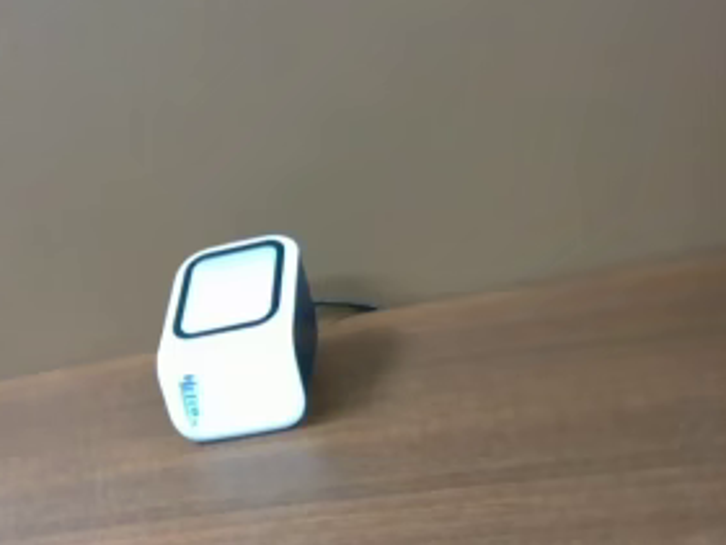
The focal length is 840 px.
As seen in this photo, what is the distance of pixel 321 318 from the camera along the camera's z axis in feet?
2.129

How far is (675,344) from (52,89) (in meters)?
0.452

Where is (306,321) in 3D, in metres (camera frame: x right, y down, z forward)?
(-0.038, 0.033, 0.548)

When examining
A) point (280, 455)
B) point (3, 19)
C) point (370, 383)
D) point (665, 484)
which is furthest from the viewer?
point (3, 19)

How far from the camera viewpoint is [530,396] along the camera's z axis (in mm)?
478

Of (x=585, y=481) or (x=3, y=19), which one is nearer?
(x=585, y=481)

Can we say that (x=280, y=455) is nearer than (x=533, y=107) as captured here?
Yes

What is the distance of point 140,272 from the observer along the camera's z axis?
0.654 m

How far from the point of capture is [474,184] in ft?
1.956

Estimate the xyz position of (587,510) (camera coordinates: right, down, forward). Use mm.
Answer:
(102, 109, 377)

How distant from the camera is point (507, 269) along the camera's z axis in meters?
0.618

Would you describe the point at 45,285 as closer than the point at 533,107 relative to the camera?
No

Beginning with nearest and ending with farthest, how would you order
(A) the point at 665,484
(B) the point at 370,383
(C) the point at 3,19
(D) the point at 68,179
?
(A) the point at 665,484
(B) the point at 370,383
(C) the point at 3,19
(D) the point at 68,179

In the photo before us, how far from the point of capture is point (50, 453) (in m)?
0.564

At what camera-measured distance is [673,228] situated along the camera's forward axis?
0.592 m

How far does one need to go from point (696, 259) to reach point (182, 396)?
36.1 centimetres

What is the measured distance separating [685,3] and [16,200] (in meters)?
0.489

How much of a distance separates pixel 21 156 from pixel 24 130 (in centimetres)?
2.1

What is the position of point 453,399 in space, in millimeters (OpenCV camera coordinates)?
(53, 76, 496)

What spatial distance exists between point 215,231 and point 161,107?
9.7 cm

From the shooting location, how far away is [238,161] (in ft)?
1.998

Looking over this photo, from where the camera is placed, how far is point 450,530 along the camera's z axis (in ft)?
1.268

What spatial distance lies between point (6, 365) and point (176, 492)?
30.5 cm
